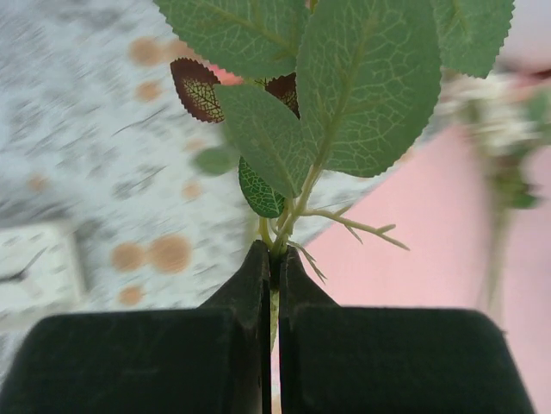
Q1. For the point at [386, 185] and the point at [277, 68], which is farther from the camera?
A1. the point at [386, 185]

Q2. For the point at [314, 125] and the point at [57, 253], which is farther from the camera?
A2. the point at [57, 253]

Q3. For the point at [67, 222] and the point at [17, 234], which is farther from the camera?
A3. the point at [67, 222]

